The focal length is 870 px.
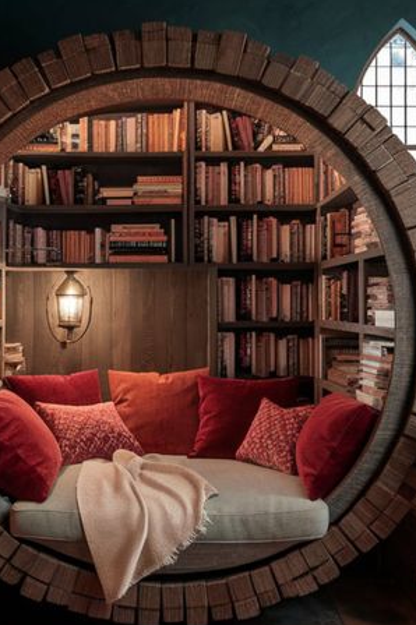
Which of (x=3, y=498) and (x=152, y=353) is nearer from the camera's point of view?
(x=3, y=498)

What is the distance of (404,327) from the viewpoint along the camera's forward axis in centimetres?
349

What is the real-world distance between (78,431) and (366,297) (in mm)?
1528

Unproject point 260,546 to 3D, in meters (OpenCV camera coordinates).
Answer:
(0.20, 0.92, 3.44)

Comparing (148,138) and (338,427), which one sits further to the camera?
(148,138)

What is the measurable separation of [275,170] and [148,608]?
8.90 ft

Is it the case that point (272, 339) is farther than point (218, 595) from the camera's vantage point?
Yes

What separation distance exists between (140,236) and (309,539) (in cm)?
219

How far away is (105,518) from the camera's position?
10.9 feet

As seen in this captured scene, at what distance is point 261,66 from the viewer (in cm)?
347

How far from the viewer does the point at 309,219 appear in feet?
17.3

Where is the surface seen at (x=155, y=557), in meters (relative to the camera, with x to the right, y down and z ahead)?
(-0.20, 0.92, 3.26)

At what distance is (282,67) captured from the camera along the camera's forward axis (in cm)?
348

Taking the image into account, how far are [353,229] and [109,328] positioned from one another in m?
1.56

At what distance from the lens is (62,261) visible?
5.08 metres

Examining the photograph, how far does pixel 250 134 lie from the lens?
5061mm

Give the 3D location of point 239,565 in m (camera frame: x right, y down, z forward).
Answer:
(0.12, 1.00, 3.46)

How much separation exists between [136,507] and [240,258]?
6.94ft

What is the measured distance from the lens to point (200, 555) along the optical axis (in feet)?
11.2

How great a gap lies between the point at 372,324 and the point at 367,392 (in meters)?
0.33

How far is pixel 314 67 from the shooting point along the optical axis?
351cm
